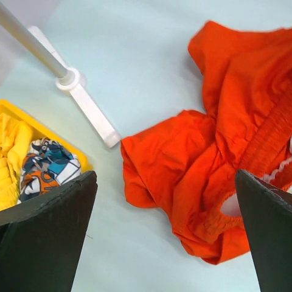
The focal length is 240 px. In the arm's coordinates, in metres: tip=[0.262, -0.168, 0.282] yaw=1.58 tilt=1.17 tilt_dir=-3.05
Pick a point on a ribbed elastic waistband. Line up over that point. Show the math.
Ribbed elastic waistband: at (284, 115)
Where the gripper would land: (195, 198)
Offset right in the picture ≈ 0.143 m
Offset up in the picture ≈ 0.124 m
Picture right, in the arm's axes = (cos(yaw), sin(yaw)) = (cos(1.58), sin(1.58)) = (-0.009, 1.000)
Picture up, in the arm's axes = (-sin(yaw), cos(yaw)) = (-1.000, -0.009)
Move = offset right × picture right + offset up × picture up = 0.143 × (-0.009, 1.000) + 0.124 × (-1.000, -0.009) = (-0.125, 0.142) m
New position = tip + move = (0.262, -0.168) + (-0.125, 0.142) = (0.137, -0.026) m
Distance to move = √((-0.125)² + 0.142²) = 0.189 m
Lined up to begin with (within 0.02 m)? 0.189 ≥ 0.02, so no
